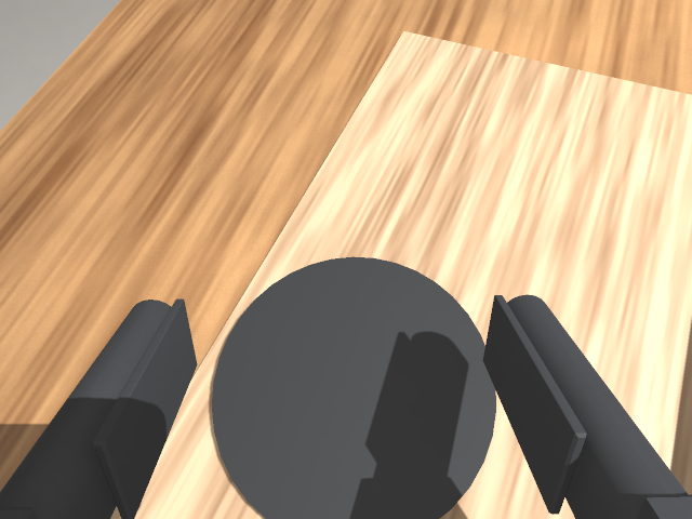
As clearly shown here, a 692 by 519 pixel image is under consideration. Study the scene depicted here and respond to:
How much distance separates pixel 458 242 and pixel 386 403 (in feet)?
0.209

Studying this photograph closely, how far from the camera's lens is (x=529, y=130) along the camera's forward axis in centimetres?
18.4

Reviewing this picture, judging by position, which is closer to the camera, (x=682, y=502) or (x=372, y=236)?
(x=682, y=502)

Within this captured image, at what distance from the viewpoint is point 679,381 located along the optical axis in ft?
0.443

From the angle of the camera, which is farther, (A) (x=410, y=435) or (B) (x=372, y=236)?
(B) (x=372, y=236)

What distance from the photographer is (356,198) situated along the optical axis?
6.95 inches

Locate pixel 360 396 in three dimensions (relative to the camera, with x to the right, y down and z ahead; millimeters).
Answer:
(4, 42, 138)

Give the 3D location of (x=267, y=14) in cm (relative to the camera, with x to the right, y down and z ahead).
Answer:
(-4.2, -13.0, 23.9)

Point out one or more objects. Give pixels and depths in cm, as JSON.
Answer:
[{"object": "coaster", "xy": [354, 396], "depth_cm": 13.8}]

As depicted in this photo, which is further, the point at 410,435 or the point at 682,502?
the point at 410,435

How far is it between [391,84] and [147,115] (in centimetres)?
11.5

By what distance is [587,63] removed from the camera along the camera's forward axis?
0.201 metres

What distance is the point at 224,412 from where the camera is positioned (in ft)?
0.457

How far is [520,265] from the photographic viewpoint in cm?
15.7

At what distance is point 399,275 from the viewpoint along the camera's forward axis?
15.5 cm

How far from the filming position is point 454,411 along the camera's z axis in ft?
0.437

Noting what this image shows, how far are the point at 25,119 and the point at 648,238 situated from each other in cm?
27.5

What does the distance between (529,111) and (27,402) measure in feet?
0.717
